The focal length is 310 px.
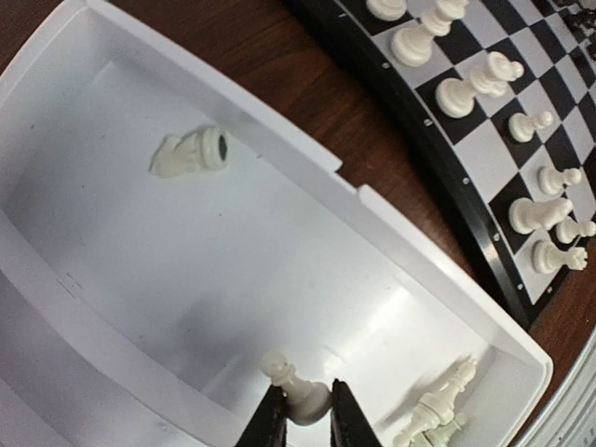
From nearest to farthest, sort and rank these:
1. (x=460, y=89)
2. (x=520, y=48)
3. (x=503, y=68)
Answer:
(x=503, y=68)
(x=460, y=89)
(x=520, y=48)

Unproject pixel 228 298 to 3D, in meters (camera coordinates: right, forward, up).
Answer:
(-0.032, 0.124, -0.027)

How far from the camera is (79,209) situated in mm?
114

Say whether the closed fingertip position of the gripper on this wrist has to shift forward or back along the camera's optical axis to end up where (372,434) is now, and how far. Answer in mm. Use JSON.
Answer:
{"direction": "back", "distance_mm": 30}

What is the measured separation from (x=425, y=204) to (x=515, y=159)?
2.25 inches

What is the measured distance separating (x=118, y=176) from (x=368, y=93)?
121 mm

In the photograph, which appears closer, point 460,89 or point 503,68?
point 503,68

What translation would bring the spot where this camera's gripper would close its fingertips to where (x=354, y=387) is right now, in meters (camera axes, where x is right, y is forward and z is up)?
(0.021, 0.039, -0.019)

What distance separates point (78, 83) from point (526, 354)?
24.2 centimetres

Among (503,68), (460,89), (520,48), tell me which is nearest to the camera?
(503,68)

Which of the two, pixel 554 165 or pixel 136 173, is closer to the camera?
pixel 136 173

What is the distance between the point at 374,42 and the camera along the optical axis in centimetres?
12.4

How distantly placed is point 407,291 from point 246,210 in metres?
0.079

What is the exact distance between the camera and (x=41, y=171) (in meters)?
0.110

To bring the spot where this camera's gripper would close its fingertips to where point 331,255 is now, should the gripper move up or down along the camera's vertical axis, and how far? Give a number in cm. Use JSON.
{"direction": "up", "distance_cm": 4.3}

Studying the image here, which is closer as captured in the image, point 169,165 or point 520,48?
point 169,165

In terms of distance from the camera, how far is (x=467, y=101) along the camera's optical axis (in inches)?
4.72

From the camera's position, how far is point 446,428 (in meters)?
0.130

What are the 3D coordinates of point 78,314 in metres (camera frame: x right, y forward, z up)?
(-0.094, 0.103, -0.034)

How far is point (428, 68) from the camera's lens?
128mm

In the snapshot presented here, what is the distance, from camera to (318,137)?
0.444 feet

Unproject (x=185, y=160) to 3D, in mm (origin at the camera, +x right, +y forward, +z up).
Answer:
(-47, 114, 28)

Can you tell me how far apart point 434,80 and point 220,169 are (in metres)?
0.106

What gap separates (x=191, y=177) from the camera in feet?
0.402

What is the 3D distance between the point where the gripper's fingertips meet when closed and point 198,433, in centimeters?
4.5

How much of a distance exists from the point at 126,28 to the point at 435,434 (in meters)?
0.225

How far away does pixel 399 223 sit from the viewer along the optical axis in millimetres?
96
